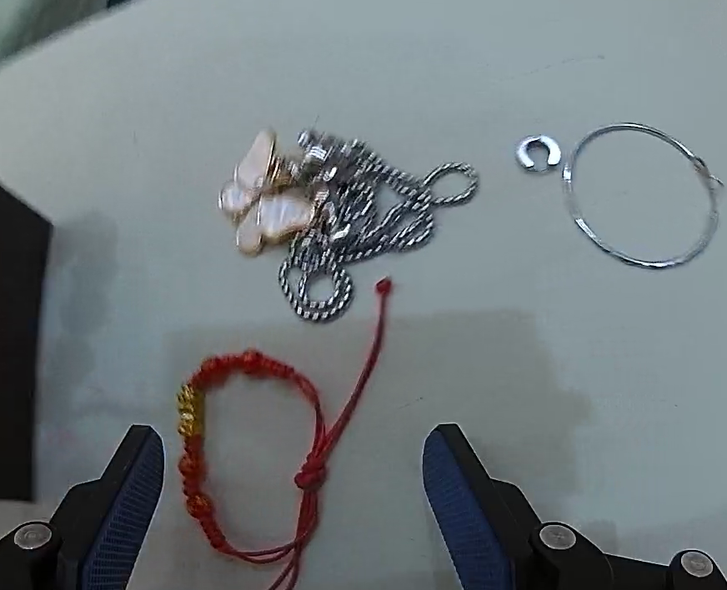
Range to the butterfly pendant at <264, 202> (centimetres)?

16.0cm

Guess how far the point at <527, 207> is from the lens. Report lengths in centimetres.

14.7cm

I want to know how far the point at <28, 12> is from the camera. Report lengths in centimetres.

32.5cm

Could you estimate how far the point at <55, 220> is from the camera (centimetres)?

18.6cm

